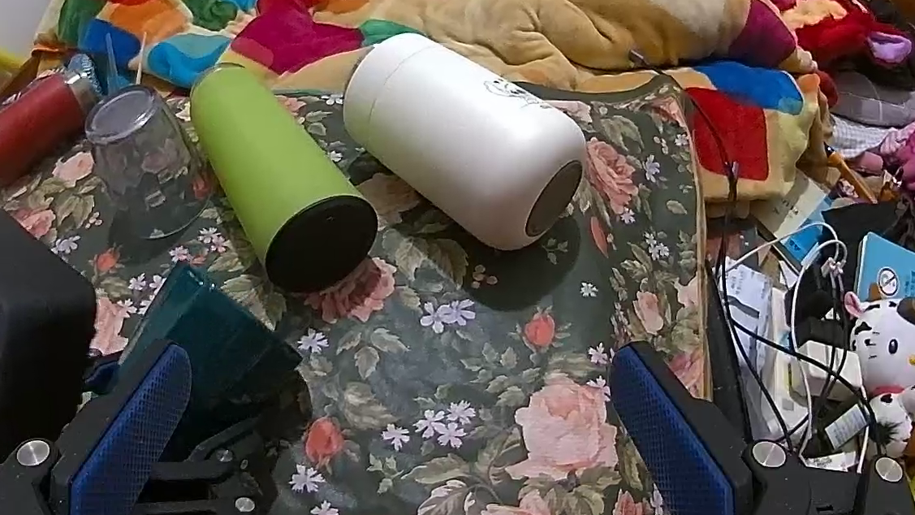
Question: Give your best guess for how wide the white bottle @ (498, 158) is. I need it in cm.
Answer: 7.7cm

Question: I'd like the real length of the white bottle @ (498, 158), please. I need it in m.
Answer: 0.143m

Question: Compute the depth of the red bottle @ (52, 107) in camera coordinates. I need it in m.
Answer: 0.361m

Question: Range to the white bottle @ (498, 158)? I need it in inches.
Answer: 9.3in

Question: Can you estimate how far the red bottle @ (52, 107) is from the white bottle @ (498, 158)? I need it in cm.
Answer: 37.7cm

